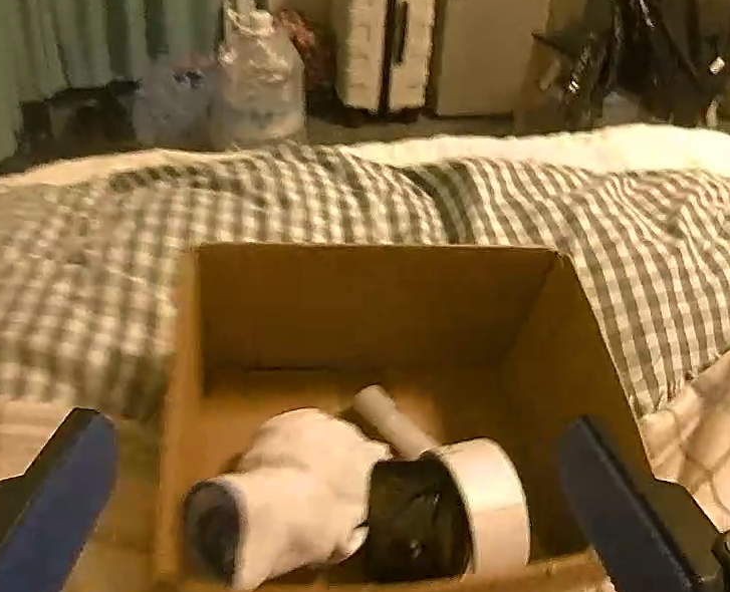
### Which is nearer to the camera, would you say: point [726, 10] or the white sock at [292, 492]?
the white sock at [292, 492]

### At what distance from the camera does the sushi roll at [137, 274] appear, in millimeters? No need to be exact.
sushi roll not visible

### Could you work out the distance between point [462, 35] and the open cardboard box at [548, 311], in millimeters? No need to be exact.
1777 mm

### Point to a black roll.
[408, 522]

